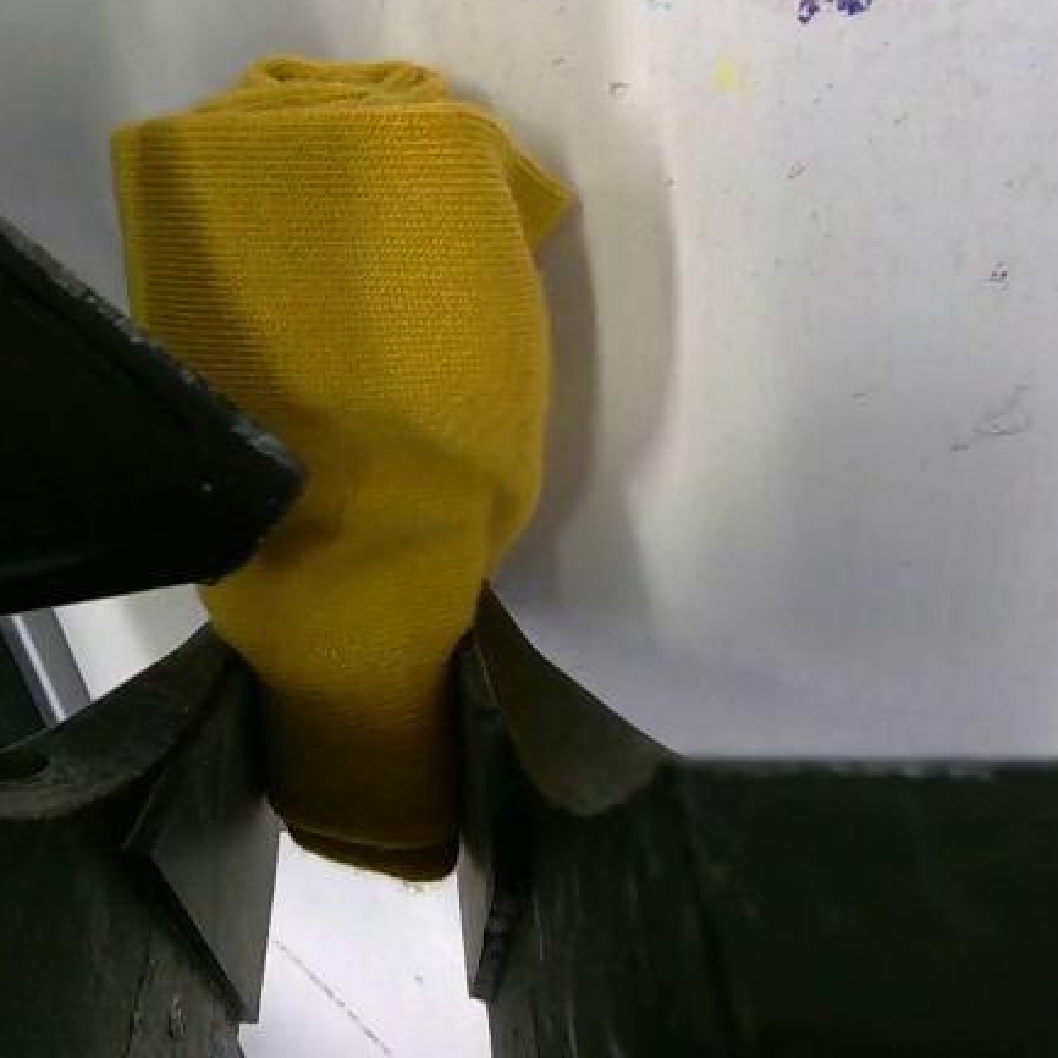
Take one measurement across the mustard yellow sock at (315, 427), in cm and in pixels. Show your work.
Real size ~ 8.6 cm
Endpoints: (276, 810), (353, 64)
Size in the image = sqrt((353 - 276)**2 + (810 - 64)**2) = 750 px
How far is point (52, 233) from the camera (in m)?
0.167
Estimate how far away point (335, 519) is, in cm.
10.1
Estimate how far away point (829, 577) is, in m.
0.115
